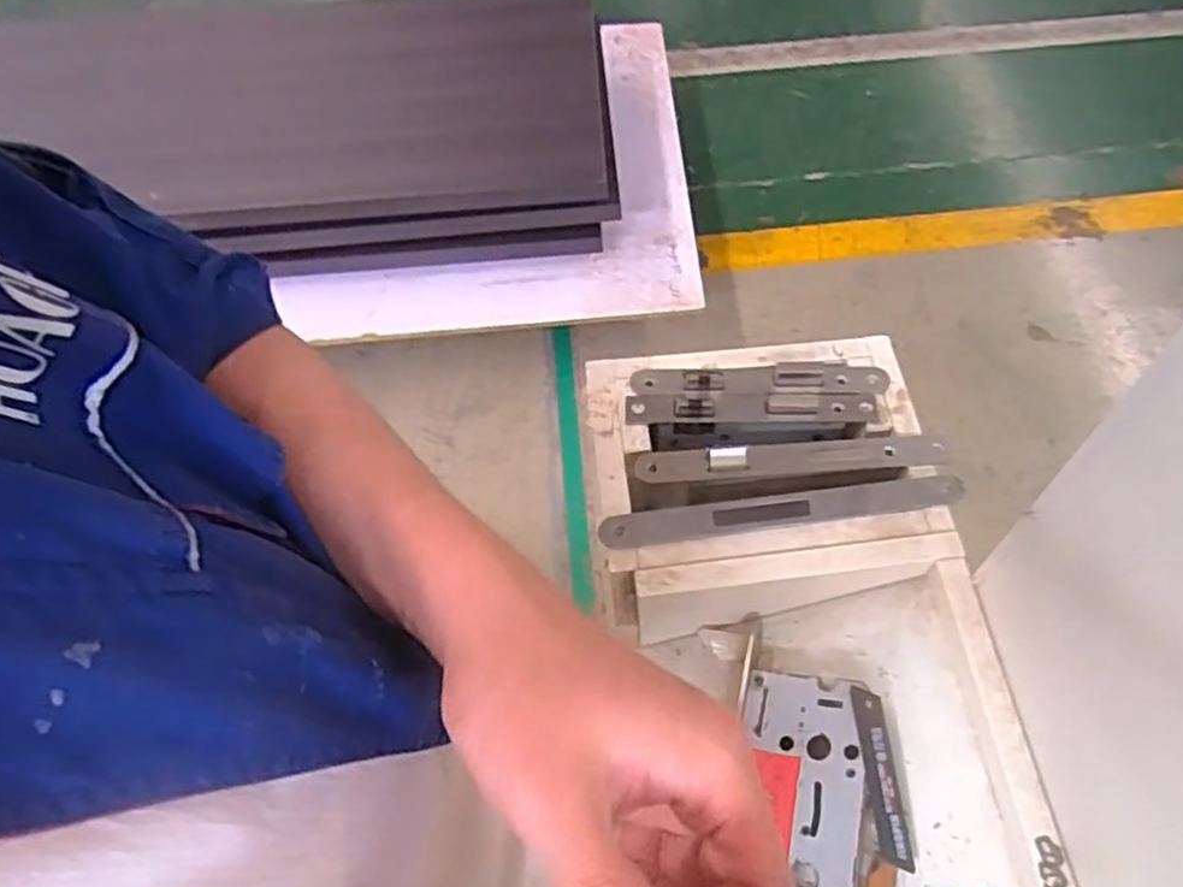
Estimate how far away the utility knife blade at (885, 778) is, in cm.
45.1
